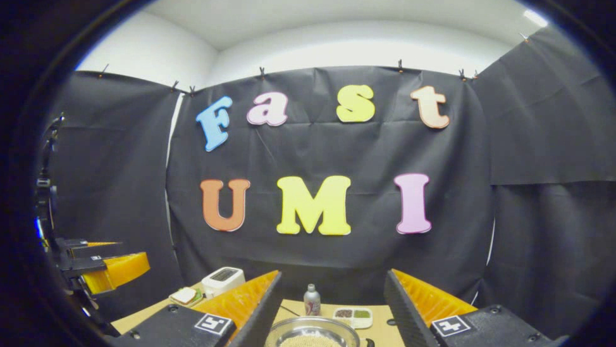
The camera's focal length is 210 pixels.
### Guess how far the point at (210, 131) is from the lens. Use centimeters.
The depth is 120.8 cm.

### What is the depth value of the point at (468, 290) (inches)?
It's roughly 24.5 in from the lens.

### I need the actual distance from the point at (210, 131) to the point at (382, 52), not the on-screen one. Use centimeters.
That's roughly 132.8 cm.

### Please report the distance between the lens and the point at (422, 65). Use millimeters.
That's 1053 mm.

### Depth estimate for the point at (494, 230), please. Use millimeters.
It's 635 mm away.

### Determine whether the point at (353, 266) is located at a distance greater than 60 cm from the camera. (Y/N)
Y

